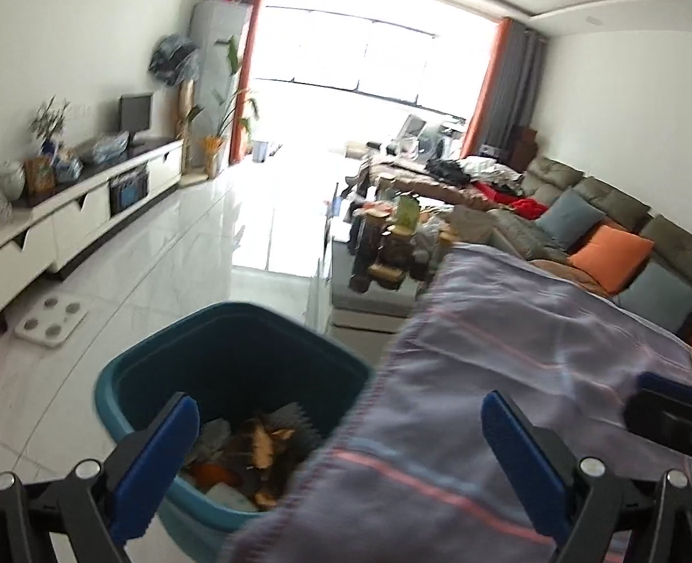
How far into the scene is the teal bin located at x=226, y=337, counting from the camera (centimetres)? 33.8 cm from the camera.
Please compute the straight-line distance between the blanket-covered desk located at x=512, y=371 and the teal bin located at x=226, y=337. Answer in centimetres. Around 26.5 cm, point to point.
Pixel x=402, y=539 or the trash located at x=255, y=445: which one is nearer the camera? Going with pixel x=402, y=539.
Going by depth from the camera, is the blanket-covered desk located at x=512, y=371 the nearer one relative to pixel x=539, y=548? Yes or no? no
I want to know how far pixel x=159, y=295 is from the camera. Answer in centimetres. I'd estimate 138.2 cm.
